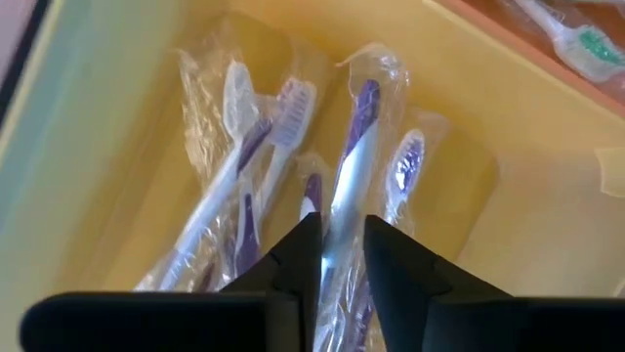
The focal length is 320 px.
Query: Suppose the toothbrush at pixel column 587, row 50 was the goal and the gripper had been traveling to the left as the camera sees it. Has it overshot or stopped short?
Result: overshot
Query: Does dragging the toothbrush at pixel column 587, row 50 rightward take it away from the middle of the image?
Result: yes
